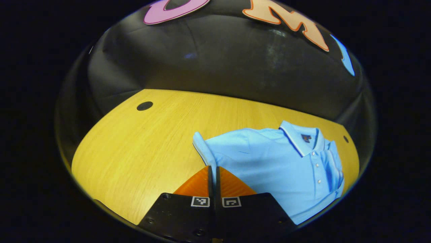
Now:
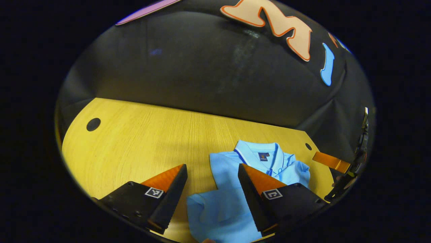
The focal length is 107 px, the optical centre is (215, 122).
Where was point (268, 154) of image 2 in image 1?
[310, 137]
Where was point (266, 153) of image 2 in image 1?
[308, 136]
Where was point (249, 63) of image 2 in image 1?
[282, 54]
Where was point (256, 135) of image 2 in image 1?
[298, 121]
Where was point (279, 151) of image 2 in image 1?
[320, 135]
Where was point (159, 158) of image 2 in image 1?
[210, 131]
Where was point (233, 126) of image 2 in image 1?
[277, 112]
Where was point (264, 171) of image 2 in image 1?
[308, 152]
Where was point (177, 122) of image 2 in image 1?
[227, 105]
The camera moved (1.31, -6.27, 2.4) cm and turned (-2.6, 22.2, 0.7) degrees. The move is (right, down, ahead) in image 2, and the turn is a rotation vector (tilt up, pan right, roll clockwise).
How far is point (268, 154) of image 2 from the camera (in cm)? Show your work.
Match in image 1: (310, 137)
Lens distortion: too large to triangulate
Estimated depth ≈ 24.3 cm
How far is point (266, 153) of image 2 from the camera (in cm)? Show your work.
Match in image 1: (308, 136)
Lens distortion: too large to triangulate
Estimated depth ≈ 24.5 cm
